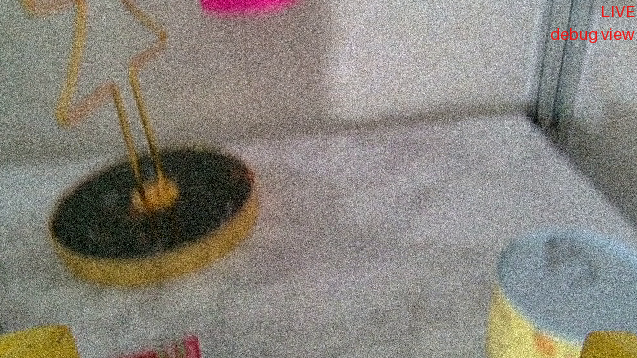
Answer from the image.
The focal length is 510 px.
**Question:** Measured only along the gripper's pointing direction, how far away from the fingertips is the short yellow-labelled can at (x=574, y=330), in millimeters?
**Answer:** 93 millimeters.

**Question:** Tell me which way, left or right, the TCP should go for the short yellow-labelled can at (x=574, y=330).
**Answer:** Right.

